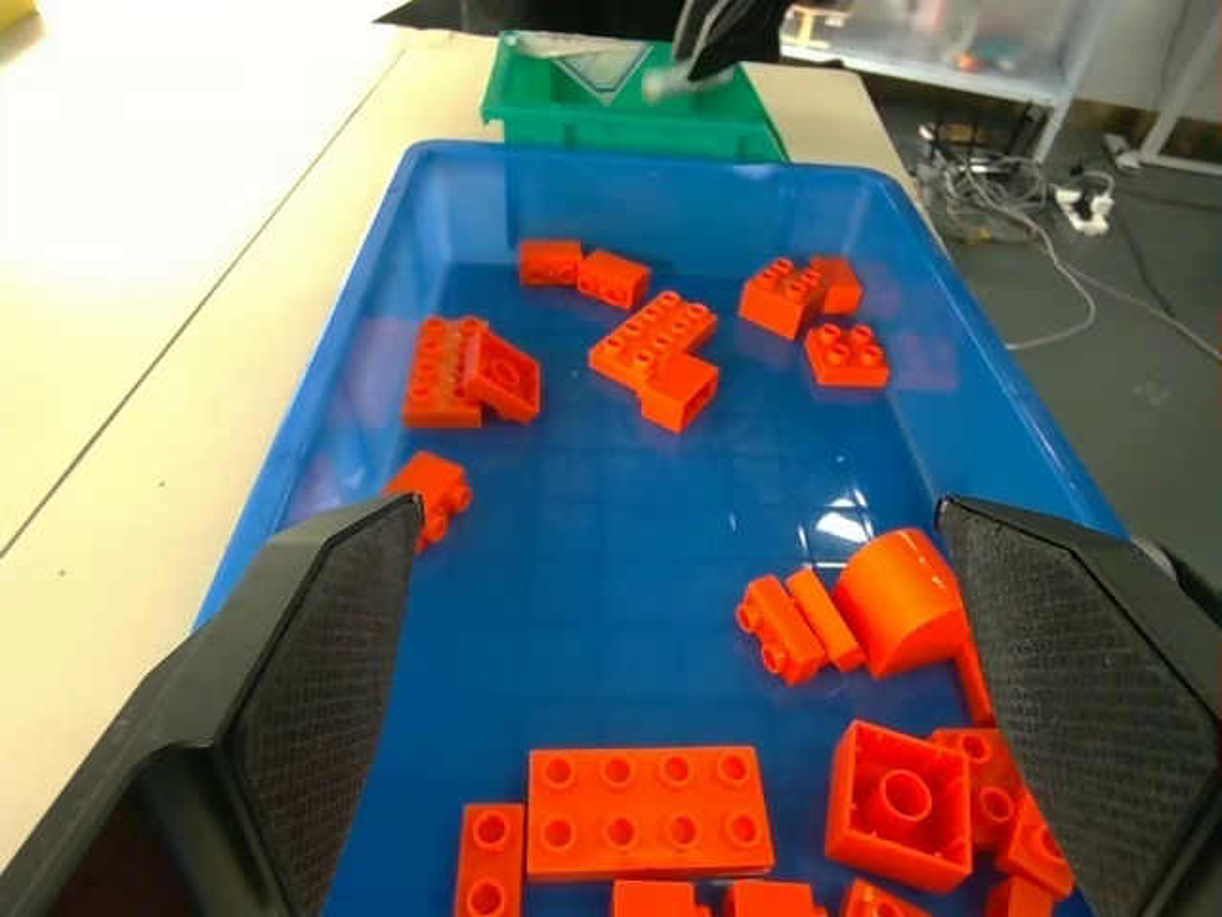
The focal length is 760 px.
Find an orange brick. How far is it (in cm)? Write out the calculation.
Position in the image: (669, 812)
Edges: (528, 816), (767, 812)
Span in the image = √((767 - 528)² + (816 - 812)²) = 239 px
True span ≈ 5.8 cm
Distance from the camera = focal length × true span / span in the image = 760 × 5.8 / 239 = 18.4 cm
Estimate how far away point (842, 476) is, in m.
0.282
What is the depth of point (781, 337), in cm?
34.4
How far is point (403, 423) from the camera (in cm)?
27.8
